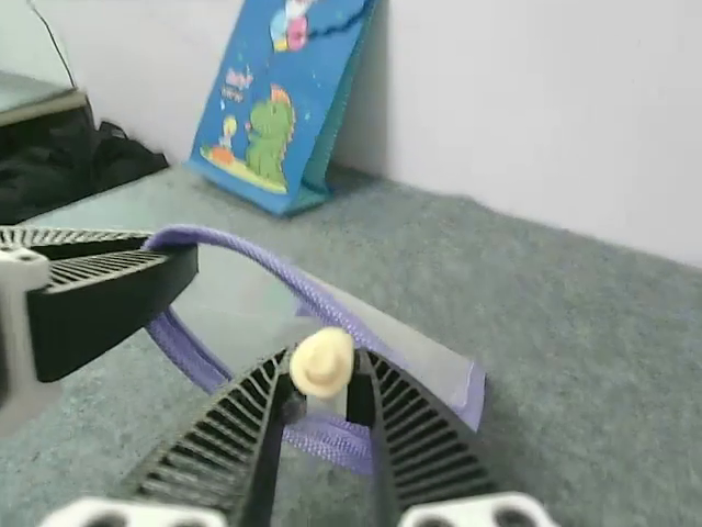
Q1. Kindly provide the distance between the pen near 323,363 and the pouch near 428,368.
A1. 22.6 centimeters

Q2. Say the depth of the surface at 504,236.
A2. 47.7 centimeters

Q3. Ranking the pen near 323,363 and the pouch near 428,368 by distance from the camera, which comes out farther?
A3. the pouch

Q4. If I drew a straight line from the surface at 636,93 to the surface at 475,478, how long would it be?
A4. 40.6 centimeters

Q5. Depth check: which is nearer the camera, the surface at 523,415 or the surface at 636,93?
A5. the surface at 523,415

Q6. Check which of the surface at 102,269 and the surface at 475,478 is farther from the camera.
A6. the surface at 102,269

